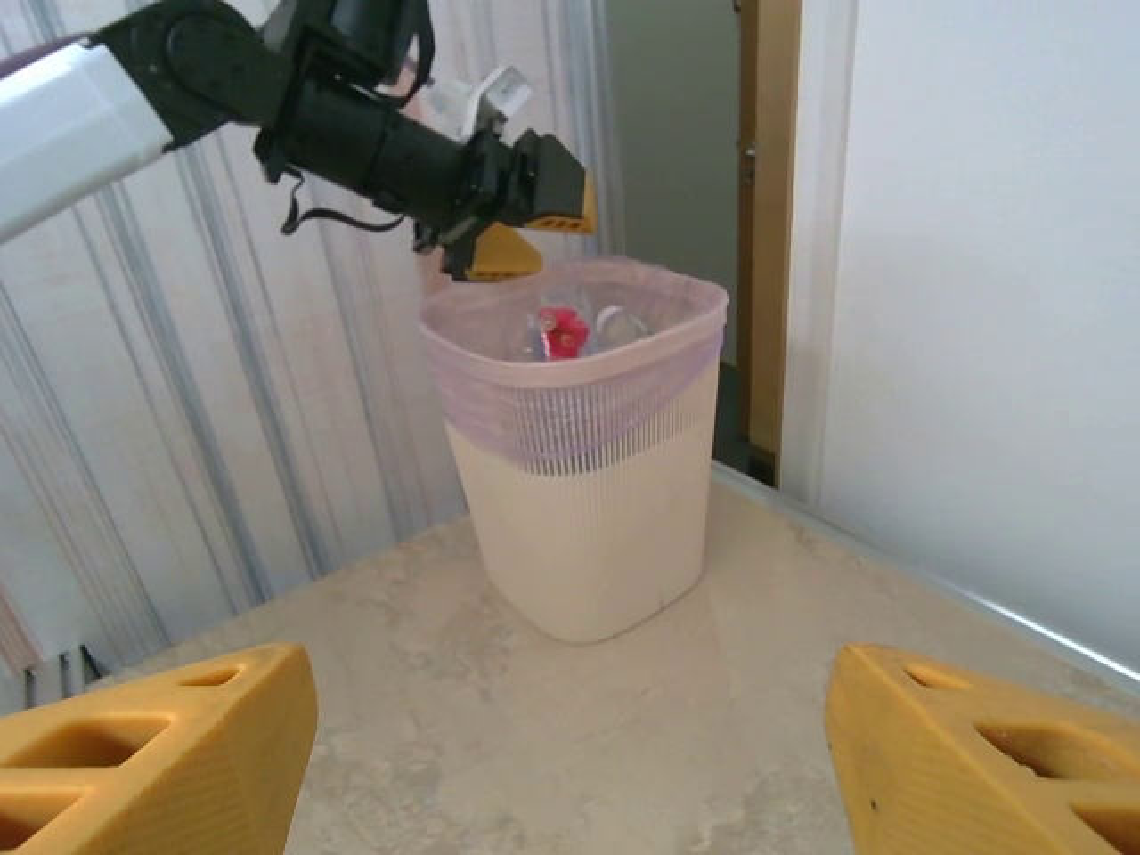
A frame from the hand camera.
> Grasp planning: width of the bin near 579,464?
Approx. 23.4 cm.
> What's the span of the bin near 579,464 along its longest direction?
Approx. 38.1 cm.
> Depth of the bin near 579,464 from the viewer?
Approx. 56.5 cm.
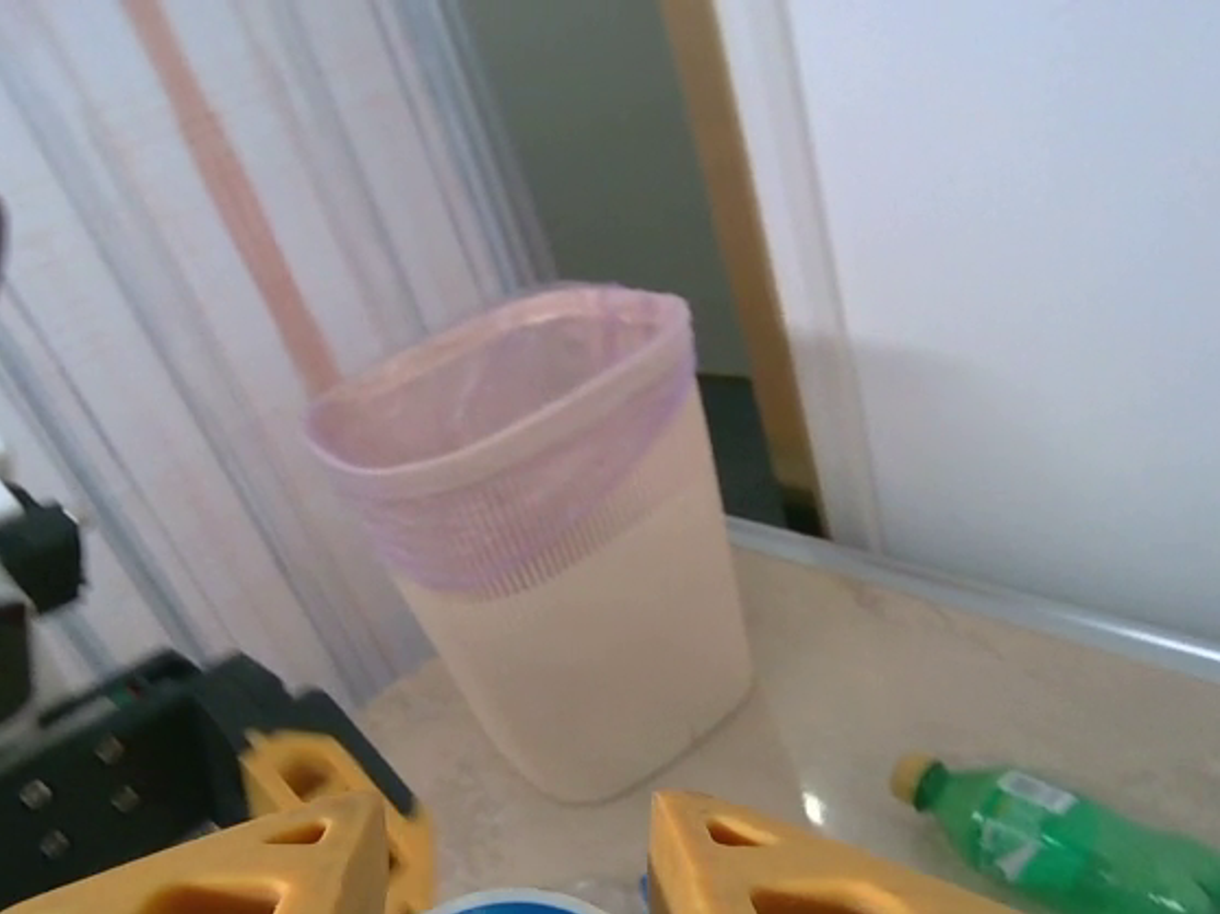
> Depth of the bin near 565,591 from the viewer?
Approx. 53.2 cm.
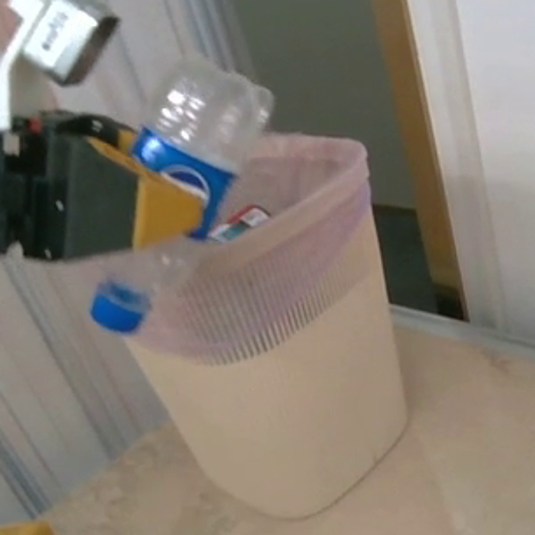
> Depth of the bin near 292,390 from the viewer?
Approx. 59.0 cm.
